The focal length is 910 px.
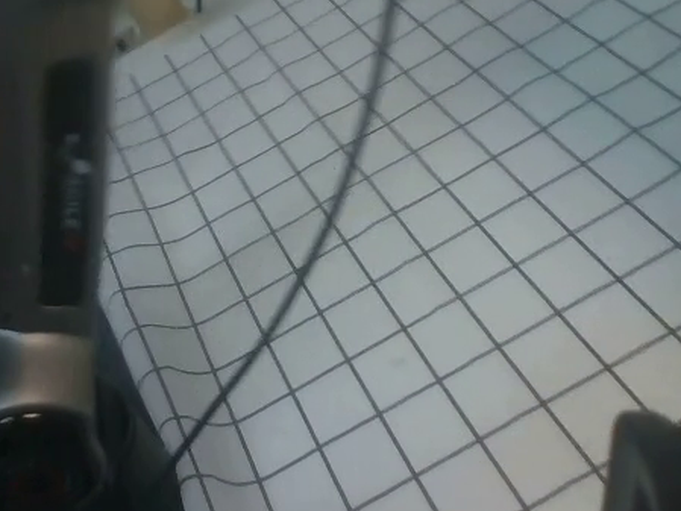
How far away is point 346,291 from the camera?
599 millimetres

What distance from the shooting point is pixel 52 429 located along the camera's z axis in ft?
1.466

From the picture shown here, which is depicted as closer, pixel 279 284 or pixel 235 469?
pixel 235 469

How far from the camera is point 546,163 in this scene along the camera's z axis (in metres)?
0.618

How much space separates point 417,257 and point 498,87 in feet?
0.557

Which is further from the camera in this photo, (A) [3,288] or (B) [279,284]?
(B) [279,284]

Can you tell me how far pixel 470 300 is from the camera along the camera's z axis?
557 mm

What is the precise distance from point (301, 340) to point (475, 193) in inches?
6.12

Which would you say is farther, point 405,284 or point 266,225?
point 266,225

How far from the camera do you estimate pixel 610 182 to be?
586 mm

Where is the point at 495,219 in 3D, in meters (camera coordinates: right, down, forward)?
(0.100, -0.023, 0.598)

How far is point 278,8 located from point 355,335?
17.33 inches

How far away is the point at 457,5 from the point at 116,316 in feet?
1.266

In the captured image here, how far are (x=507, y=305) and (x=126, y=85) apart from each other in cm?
50.4

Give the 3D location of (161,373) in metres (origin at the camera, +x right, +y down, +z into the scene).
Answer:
(-0.119, 0.079, 0.604)

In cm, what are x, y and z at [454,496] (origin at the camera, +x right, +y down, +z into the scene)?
(5.8, 12.4, 46.8)

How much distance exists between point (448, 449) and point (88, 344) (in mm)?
198

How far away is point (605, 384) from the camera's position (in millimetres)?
484

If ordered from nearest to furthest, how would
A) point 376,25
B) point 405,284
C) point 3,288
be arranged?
point 3,288 < point 405,284 < point 376,25

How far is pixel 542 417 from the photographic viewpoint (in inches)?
19.01

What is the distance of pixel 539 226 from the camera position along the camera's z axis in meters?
0.580

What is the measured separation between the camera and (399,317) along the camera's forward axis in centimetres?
56.7

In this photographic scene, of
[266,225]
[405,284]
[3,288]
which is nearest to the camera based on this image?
[3,288]
